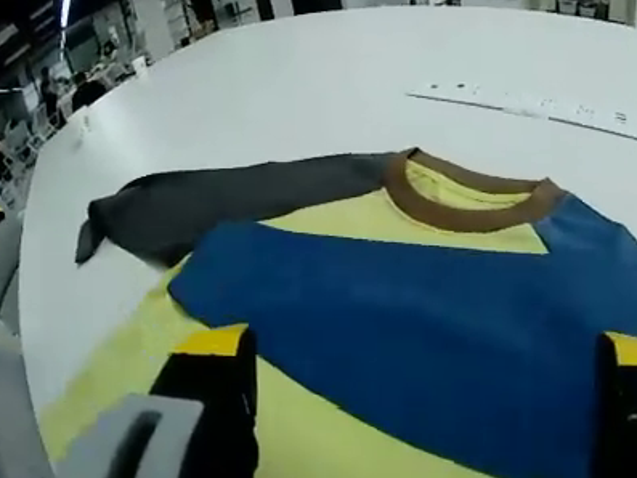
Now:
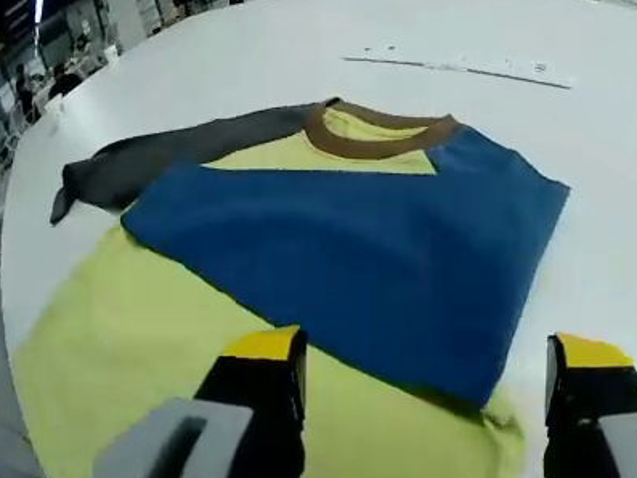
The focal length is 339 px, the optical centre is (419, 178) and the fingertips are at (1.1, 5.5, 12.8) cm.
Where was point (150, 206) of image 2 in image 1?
[201, 272]
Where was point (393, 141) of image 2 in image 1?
[494, 211]
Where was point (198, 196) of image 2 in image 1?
[260, 265]
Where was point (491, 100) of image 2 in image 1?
[575, 153]
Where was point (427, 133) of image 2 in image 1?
[530, 202]
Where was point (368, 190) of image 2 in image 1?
[473, 272]
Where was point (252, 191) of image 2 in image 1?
[329, 264]
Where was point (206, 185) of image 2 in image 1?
[270, 251]
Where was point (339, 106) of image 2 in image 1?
[420, 159]
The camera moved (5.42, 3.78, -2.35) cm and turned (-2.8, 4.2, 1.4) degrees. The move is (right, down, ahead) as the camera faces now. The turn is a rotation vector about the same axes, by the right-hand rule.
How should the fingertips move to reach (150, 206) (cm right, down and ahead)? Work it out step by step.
Same point in image 1: (201, 272)
Lens distortion: too large to triangulate
Depth by eye ≈ 21.6 cm
Right of the camera ≈ -22.4 cm
Down from the camera ≈ 2.3 cm
Offset = (right, down, depth) - fingertips = (-22.4, 2.3, 21.6) - (1.1, 5.5, 12.8) = (-23.5, -3.2, 8.8) cm
If I closed now, would that point be between the fingertips? no
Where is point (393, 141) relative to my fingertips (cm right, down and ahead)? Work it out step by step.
Same point in image 1: (494, 211)
Lens distortion: small
Without the rotation = (494, 211) rotated by (2.8, -4.2, -1.4) degrees = (469, 192)
Shift in x = 469 - 393 = 76 px
Pixels from centre = 469 - 419 = 50 px
Depth = (focal length · move right - pixels from centre · move ahead) / shift = (339 · 5.42 - 50 · (-2.35)) / 76 = (1837.38 - (-117.5)) / 76 = 1954.88 / 76 = 25.7 cm
Right of the camera = (x - centre x) · depth / focal length = (393 - 419) · 25.7 / 339 = -2.0 cm
Down from the camera = (y - centre y) · depth / focal length = (141 - 178) · 25.7 / 339 = -2.8 cm
Offset = (right, down, depth) - fingertips = (-2.0, -2.8, 25.7) - (1.1, 5.5, 12.8) = (-3.1, -8.3, 12.9) cm
If I closed now, would that point be between the fingertips? no
